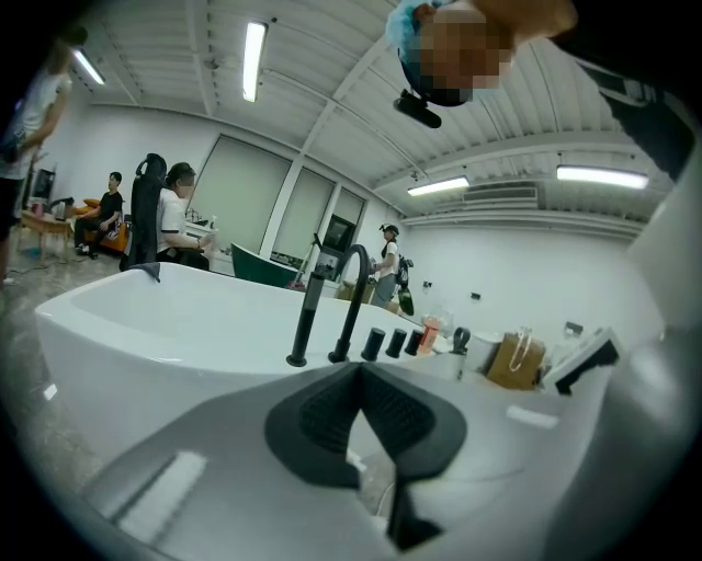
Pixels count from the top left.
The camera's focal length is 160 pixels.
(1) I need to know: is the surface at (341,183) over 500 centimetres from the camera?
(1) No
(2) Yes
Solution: (1) No
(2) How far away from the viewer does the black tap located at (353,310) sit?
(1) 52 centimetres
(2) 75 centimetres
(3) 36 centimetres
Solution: (3) 36 centimetres
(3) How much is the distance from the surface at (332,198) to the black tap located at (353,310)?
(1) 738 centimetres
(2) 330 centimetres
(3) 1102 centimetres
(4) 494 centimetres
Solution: (2) 330 centimetres
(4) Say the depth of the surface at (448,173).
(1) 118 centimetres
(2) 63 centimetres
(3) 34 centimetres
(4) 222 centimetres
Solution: (4) 222 centimetres
